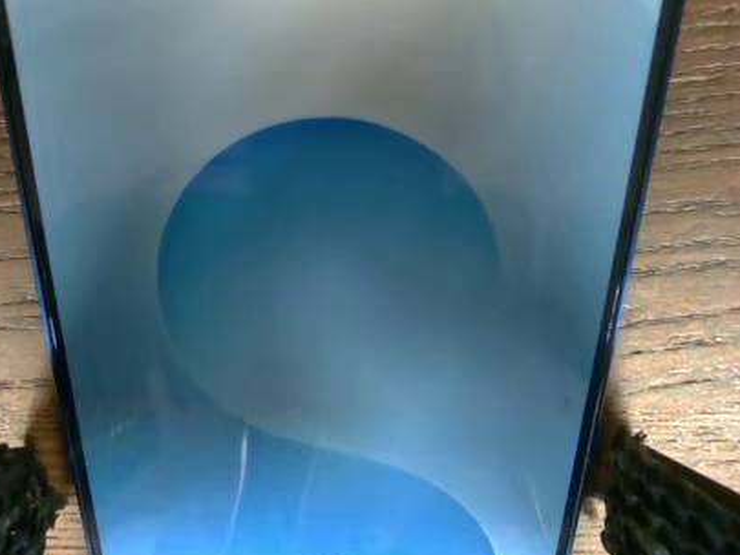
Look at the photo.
Out of the spot at (569, 488) and the spot at (289, 150), the one further from the camera is the spot at (569, 488).
The scene depth at the spot at (569, 415) is 92 mm.
From the lens, the spot at (594, 539) is about 106 mm away.
The spot at (602, 225) appears at a camera distance of 82 mm.
The camera sees the spot at (459, 31) at a depth of 71 mm.
